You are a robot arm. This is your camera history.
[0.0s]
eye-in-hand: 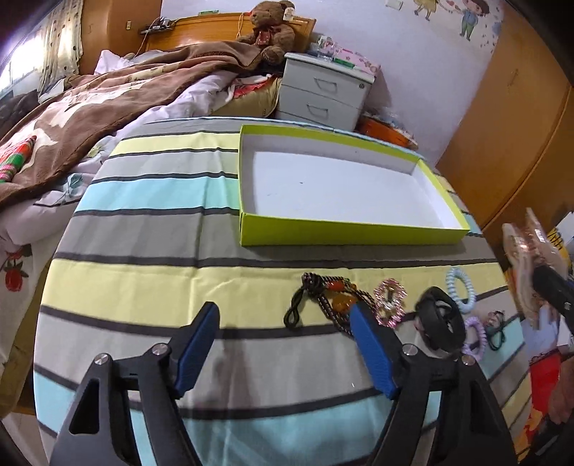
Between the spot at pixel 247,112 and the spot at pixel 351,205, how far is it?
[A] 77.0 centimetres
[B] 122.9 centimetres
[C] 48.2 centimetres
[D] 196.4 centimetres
[A] 77.0 centimetres
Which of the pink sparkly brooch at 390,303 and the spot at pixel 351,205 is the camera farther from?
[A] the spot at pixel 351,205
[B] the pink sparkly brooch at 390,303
[A] the spot at pixel 351,205
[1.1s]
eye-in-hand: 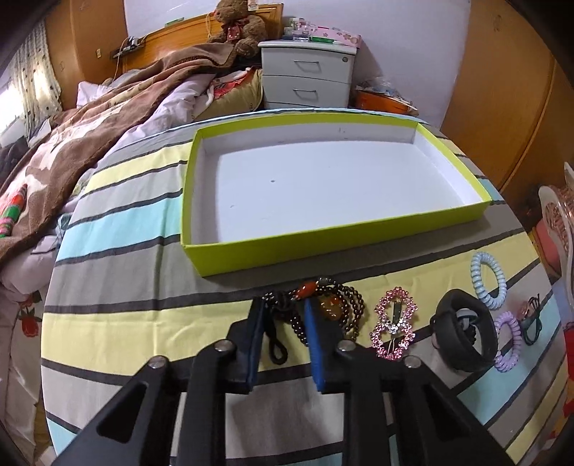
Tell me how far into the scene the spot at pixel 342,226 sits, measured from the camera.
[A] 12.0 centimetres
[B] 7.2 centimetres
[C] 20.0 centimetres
[A] 12.0 centimetres
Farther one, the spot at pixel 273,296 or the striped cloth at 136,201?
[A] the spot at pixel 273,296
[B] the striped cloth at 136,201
[B] the striped cloth at 136,201
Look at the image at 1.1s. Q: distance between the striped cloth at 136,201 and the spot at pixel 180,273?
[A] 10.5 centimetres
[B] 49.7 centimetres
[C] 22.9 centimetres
[A] 10.5 centimetres
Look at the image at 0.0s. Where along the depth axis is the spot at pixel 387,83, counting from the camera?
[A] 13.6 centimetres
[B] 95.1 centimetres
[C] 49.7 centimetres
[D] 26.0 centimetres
[B] 95.1 centimetres
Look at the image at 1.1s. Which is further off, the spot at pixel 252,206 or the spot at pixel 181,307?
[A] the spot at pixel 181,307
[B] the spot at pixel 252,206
[B] the spot at pixel 252,206
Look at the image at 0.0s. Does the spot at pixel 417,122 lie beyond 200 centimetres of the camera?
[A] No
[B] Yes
[A] No
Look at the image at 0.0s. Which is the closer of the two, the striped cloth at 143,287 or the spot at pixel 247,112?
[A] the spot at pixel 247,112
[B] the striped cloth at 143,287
[B] the striped cloth at 143,287
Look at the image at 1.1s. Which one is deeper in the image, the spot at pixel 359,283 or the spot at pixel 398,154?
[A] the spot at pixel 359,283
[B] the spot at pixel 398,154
[B] the spot at pixel 398,154
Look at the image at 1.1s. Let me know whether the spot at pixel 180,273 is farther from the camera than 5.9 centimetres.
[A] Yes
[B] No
[A] Yes
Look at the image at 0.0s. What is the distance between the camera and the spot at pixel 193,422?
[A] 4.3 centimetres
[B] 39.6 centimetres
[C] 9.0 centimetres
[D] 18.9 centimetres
[C] 9.0 centimetres
